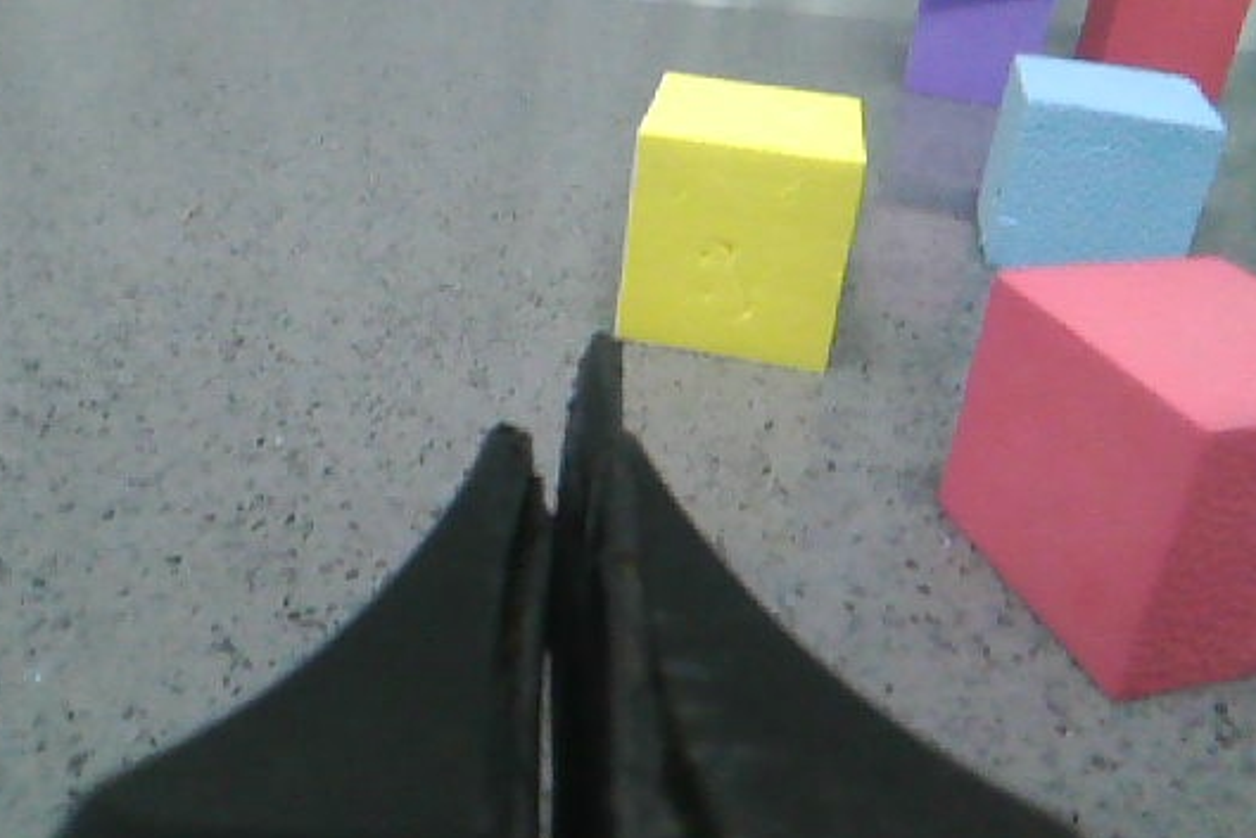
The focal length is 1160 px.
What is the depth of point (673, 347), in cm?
32.9
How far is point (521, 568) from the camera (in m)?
0.098
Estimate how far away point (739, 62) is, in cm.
62.4
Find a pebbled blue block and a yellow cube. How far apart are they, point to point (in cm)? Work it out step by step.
Pebbled blue block: pixel (1095, 160), depth ≈ 37.8 cm
Yellow cube: pixel (739, 219), depth ≈ 31.1 cm
Difference across the image ≈ 12.6 cm
Depth difference = 37.8 - 31.1 = 6.7 cm
Total distance = sqrt(difference across the image^2 + depth difference^2) = sqrt(12.6^2 + 6.7^2) = 14.3 cm
